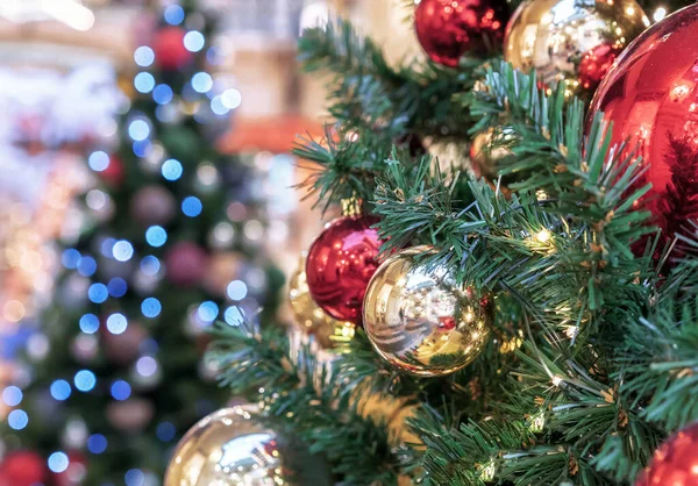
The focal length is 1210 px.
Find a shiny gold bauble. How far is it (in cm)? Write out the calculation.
Location: (425, 316)
Opposite edges: (371, 278), (478, 354)
Apparent span = sqrt((478 - 371)^2 + (354 - 278)^2) = 131 px
Physical span: about 7.7 cm
Distance from the camera = focal length * physical span / apparent span = 1210 * 7.7 / 131 = 71.1 cm
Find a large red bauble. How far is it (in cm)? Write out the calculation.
Location: (343, 265)
Opposite edges: (332, 315), (354, 216)
Apparent span = sqrt((354 - 332)^2 + (315 - 216)^2) = 101 px
Physical span: about 6.9 cm
Distance from the camera = focal length * physical span / apparent span = 1210 * 6.9 / 101 = 82.7 cm
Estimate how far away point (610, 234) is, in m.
0.619
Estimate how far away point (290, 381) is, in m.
0.909
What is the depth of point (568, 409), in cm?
68.1
